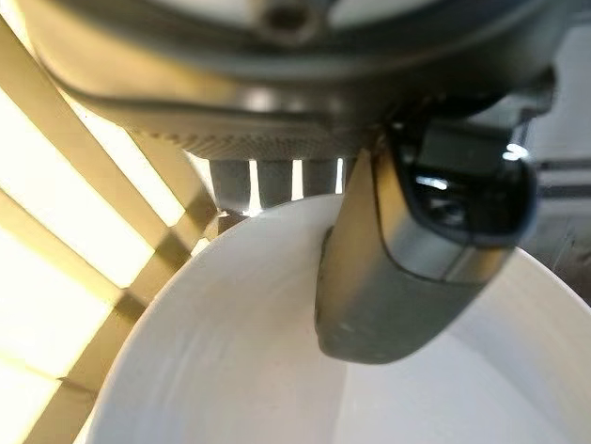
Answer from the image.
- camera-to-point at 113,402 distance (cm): 7.7
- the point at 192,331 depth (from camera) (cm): 9.3
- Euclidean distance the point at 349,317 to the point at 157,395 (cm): 6.2
